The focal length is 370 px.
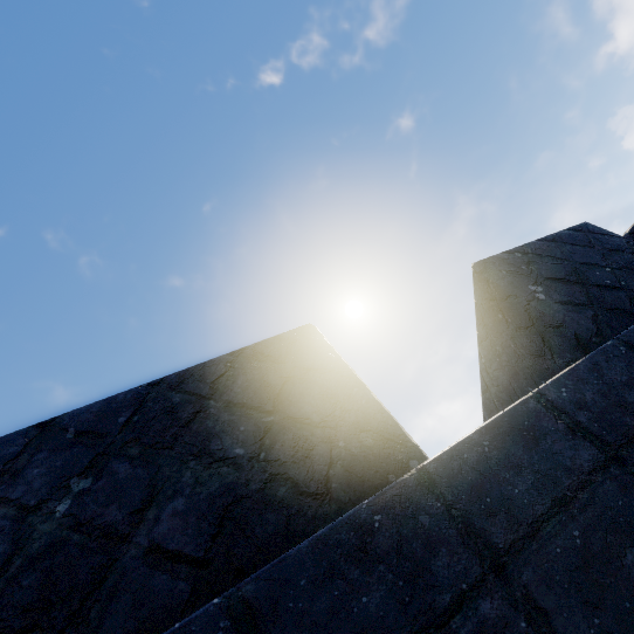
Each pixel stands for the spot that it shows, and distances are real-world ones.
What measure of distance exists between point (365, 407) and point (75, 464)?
1.05 m

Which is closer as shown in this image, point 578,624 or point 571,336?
point 578,624

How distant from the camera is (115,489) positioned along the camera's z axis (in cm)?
129

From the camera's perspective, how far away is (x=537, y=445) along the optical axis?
1.09m

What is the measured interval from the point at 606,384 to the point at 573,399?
0.16 m

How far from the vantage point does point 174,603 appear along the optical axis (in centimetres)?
106

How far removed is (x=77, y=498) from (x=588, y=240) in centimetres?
331

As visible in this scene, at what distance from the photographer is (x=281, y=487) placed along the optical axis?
1.29m

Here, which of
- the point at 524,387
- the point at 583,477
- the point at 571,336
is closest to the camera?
the point at 583,477

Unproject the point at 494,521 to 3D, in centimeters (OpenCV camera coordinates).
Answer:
(44, 50, 94)

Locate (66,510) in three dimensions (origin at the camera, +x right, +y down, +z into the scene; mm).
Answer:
(-776, 599, 1242)

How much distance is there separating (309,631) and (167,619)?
0.47m

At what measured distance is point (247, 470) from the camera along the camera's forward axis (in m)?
1.33

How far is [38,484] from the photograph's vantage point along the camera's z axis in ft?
4.28

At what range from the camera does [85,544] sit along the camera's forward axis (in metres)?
1.17

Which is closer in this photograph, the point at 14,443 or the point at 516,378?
the point at 14,443

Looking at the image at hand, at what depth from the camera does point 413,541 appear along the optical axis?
91 cm

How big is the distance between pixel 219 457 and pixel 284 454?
0.75 ft

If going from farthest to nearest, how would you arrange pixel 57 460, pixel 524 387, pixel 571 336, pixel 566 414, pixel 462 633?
1. pixel 524 387
2. pixel 571 336
3. pixel 57 460
4. pixel 566 414
5. pixel 462 633

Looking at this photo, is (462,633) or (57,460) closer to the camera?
(462,633)

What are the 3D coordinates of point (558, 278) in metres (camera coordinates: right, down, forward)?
(1.51, -0.24, 2.26)

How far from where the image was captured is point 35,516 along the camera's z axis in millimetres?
1231

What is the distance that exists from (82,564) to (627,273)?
121 inches
